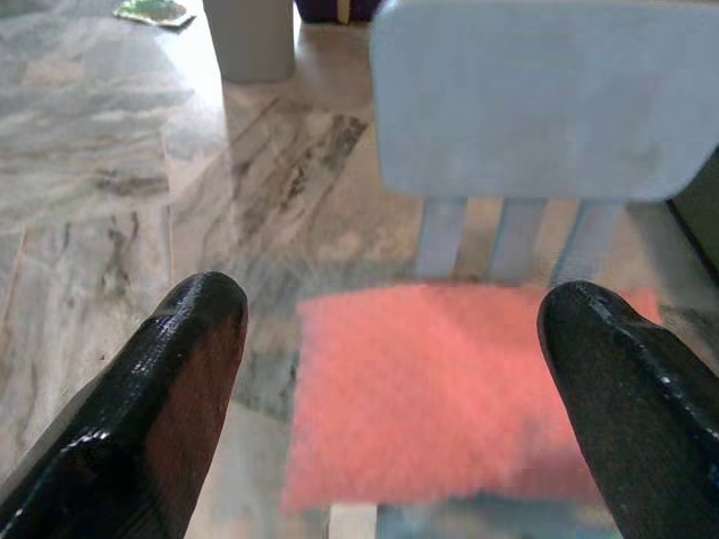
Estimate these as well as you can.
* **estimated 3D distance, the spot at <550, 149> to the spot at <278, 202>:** 753 mm
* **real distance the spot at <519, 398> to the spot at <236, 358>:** 395 mm
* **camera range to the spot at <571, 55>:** 379 mm
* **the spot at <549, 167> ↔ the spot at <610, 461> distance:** 423 mm
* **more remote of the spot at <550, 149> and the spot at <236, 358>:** The spot at <550, 149>
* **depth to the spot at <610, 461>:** 76 mm
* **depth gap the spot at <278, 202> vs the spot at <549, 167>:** 639 mm
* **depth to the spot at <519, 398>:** 435 mm
